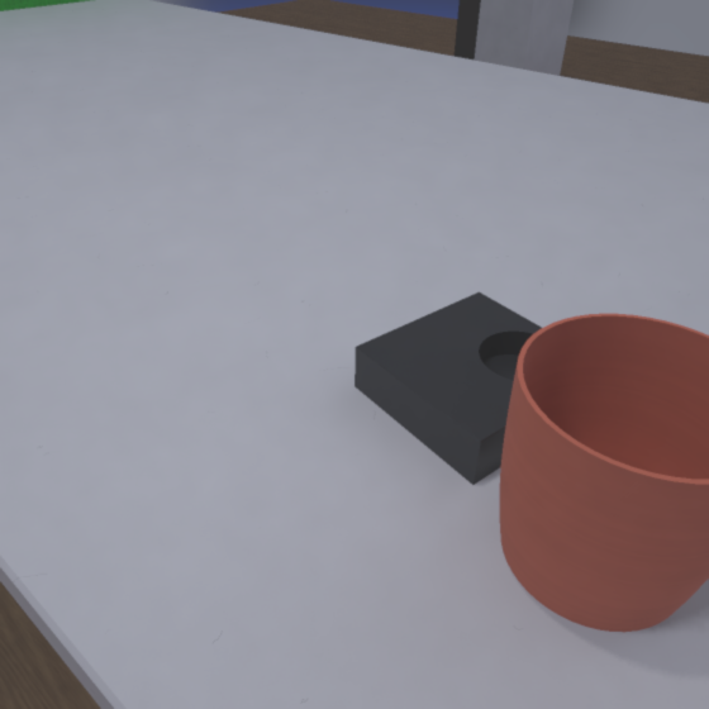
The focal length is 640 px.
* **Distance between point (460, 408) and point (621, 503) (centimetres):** 10
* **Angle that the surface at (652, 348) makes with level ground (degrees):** 89
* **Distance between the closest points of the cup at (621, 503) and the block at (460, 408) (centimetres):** 1
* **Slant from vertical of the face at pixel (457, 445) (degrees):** 0
